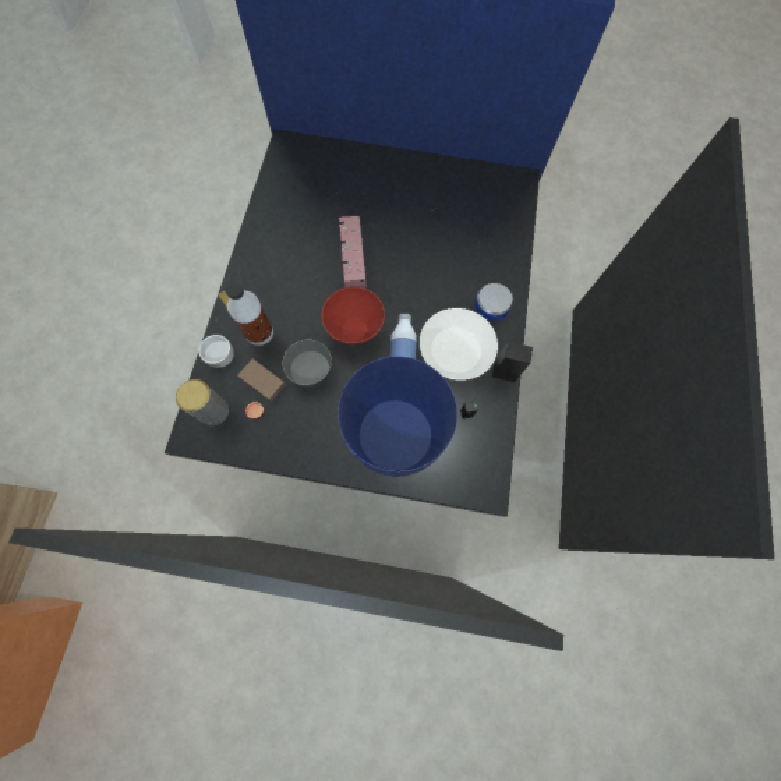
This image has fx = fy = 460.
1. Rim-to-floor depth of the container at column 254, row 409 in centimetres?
1 centimeter
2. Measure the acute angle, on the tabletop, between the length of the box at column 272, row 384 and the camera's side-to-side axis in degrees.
37°
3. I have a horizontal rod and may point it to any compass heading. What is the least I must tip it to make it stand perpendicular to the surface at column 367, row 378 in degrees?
4°
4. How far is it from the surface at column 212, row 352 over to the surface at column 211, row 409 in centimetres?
19 centimeters
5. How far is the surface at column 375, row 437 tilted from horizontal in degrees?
0°
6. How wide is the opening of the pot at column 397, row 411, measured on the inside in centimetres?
21 centimeters
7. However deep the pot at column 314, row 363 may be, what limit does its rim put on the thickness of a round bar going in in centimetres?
10 centimeters
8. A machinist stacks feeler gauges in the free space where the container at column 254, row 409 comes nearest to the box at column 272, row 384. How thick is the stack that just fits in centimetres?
2 centimeters
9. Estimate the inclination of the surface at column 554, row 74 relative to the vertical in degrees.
0°
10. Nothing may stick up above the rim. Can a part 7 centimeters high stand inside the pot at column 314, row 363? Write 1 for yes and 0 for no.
0
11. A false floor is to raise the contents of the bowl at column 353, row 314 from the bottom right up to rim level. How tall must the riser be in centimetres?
7 centimeters
